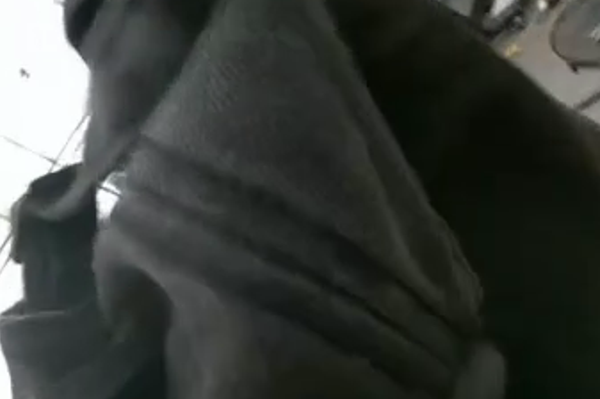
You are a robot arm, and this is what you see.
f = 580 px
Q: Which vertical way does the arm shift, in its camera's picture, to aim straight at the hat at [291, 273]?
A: up
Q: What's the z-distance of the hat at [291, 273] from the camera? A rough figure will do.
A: 8 cm
